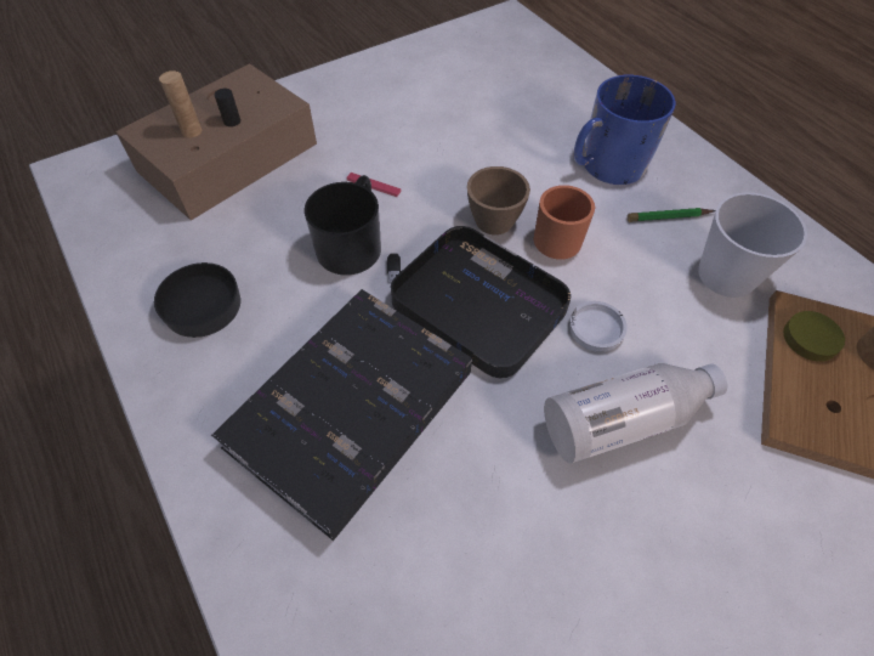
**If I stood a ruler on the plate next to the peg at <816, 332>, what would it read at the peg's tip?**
12 millimeters

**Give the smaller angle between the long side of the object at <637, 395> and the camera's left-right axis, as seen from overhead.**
19°

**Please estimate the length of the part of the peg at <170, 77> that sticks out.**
69 millimeters

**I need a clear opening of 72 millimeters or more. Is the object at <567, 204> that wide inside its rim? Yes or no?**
No

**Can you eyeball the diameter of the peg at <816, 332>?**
52 millimeters

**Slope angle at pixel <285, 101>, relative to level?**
0°

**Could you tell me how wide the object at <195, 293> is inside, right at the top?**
79 millimeters

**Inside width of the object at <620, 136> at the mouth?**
83 millimeters

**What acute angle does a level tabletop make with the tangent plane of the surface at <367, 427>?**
0°

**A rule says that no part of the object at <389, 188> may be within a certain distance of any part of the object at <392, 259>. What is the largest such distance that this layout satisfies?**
94 millimeters

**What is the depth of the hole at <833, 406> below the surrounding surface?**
12 millimeters

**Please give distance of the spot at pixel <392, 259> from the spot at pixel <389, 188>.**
113 millimeters

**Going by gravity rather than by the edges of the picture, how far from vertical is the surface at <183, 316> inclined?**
90°

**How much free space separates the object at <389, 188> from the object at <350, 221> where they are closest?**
35 millimeters

